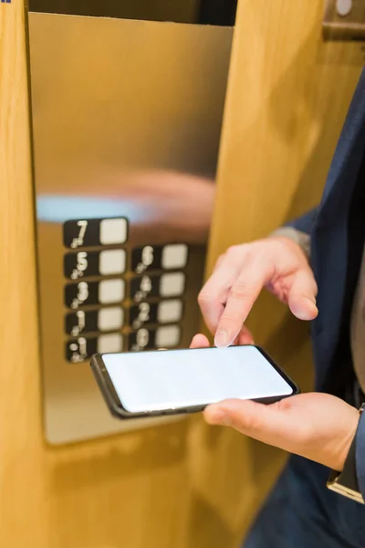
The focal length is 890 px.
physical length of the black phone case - 149 mm
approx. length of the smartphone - 152 mm
